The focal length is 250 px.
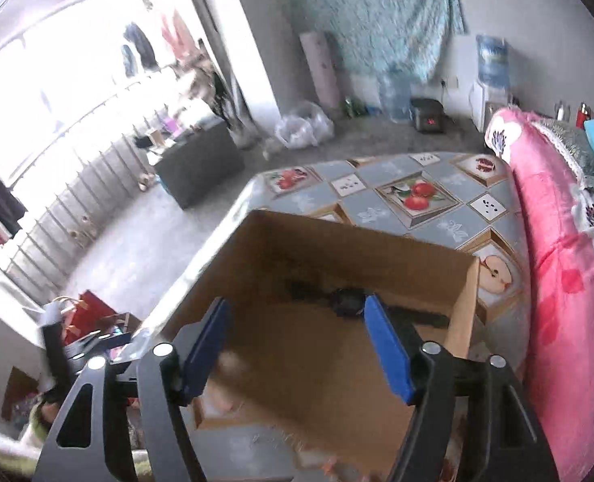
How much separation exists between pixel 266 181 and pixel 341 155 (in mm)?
1036

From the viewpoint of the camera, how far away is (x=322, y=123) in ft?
5.29

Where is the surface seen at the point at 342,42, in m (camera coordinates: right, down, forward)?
(0.361, -1.563, 1.476)

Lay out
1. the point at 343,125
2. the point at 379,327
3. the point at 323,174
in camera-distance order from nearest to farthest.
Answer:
the point at 379,327
the point at 323,174
the point at 343,125

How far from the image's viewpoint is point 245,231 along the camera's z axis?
1.140ft

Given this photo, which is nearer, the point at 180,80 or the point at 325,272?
the point at 325,272

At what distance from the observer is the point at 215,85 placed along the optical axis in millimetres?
1631

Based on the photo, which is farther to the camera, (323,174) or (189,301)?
(323,174)

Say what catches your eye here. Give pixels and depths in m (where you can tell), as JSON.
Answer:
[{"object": "black wristwatch", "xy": [348, 301], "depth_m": 0.330}, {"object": "cardboard box", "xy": [338, 359], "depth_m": 0.292}, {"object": "pink flowered blanket", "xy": [561, 295]}]

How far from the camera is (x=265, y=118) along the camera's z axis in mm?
1766

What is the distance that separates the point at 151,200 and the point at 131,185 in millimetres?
487

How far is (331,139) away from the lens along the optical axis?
1664 mm

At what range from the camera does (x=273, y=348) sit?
1.067ft

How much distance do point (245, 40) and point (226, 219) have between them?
1505 mm

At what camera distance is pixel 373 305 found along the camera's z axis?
102 millimetres

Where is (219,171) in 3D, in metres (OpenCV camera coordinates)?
(-0.526, -0.474, 1.597)

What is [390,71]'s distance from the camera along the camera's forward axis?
146.9cm

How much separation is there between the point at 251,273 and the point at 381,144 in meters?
1.44
